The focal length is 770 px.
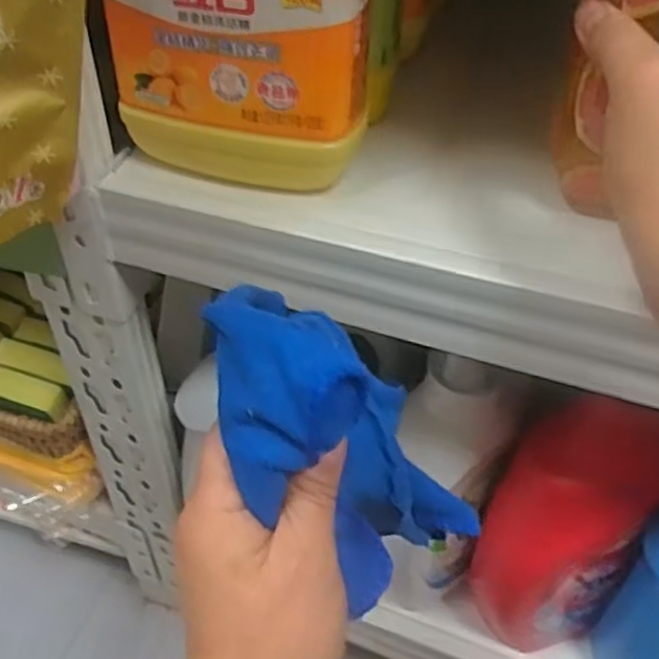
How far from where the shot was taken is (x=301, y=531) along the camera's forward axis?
304 mm

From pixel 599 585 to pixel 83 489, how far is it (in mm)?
457

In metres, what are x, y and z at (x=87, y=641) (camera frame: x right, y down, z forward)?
(-0.288, 0.365, 0.931)

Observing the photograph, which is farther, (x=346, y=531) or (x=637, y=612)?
(x=637, y=612)

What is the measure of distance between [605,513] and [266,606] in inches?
14.30

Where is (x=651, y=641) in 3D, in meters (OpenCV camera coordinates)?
(0.236, 0.229, 0.641)

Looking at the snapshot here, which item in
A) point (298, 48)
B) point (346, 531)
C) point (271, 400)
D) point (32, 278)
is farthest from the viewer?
point (32, 278)

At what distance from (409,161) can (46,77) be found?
22.9cm

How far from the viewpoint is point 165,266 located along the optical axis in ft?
1.597

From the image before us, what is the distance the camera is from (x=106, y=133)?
0.453 meters

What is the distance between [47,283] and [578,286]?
1.150 feet

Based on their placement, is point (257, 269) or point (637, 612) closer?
point (257, 269)

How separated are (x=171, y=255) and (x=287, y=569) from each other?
0.796 ft

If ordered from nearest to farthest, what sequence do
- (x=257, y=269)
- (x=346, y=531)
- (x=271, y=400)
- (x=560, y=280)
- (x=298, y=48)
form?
(x=271, y=400)
(x=346, y=531)
(x=298, y=48)
(x=560, y=280)
(x=257, y=269)

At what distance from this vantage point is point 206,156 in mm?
440

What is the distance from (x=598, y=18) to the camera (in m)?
0.332

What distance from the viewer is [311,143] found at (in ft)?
1.360

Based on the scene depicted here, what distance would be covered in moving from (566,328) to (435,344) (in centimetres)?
6.9

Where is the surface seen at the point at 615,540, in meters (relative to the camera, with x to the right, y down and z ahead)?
(0.202, 0.148, 0.605)

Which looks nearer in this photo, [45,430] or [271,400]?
[271,400]

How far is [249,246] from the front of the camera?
446 millimetres

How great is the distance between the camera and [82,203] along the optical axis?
456 millimetres

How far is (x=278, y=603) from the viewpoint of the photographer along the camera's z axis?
11.52 inches
